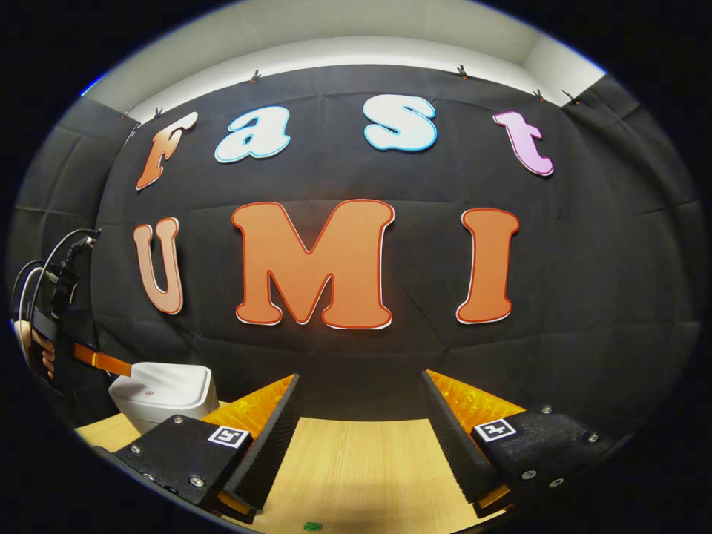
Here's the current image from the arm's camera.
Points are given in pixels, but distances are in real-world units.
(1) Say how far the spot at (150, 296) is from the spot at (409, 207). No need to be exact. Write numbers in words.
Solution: seventy-five centimetres
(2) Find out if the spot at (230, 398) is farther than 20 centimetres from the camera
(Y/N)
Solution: Y
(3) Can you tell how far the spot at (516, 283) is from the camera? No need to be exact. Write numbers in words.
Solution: forty-eight centimetres
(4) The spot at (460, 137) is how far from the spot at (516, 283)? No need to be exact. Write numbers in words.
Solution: forty-three centimetres
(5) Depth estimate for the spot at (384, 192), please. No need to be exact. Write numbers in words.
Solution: forty-eight centimetres
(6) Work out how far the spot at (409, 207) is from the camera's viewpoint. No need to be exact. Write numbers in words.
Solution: forty-eight centimetres
